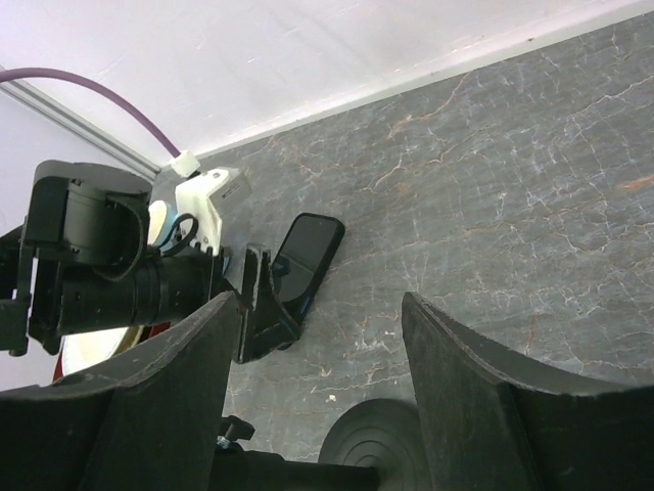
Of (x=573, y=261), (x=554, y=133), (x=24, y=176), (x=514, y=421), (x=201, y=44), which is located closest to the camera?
(x=514, y=421)

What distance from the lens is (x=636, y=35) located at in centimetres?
32.3

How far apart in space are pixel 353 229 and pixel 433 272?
112mm

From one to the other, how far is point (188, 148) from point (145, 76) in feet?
0.598

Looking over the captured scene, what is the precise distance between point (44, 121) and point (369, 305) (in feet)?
2.516

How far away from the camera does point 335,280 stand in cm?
40.8

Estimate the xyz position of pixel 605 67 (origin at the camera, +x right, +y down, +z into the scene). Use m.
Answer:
(0.232, -0.148, 0.327)

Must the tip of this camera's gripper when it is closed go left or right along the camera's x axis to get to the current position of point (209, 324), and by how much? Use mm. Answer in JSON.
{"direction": "left", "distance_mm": 31}

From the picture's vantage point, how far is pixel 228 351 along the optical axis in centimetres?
13.5

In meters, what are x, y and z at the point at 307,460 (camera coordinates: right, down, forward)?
(-0.015, 0.182, 0.338)

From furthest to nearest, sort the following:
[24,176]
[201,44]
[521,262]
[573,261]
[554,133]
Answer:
[24,176] > [201,44] > [554,133] > [521,262] > [573,261]

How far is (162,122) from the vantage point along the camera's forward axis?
733mm

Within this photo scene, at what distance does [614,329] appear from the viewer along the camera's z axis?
24.6 cm

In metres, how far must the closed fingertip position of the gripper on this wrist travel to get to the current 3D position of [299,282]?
0.267

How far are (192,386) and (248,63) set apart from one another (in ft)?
1.759

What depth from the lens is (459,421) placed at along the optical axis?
0.293ft

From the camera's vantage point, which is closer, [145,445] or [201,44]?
[145,445]

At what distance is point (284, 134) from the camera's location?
1.971 ft

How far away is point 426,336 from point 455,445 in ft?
0.102

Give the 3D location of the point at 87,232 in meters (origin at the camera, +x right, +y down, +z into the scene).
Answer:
(-0.153, -0.009, 0.256)

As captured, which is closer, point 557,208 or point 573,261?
point 573,261

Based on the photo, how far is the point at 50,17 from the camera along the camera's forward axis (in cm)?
56.5

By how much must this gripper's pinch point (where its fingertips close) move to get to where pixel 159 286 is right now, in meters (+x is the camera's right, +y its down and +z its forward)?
(-0.125, 0.010, 0.157)

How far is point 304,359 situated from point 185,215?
175 mm

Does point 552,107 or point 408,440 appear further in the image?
point 552,107

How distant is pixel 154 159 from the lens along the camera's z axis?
2.890 feet

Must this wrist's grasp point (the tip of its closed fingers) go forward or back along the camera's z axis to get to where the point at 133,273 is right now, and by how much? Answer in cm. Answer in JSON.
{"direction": "forward", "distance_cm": 14.0}
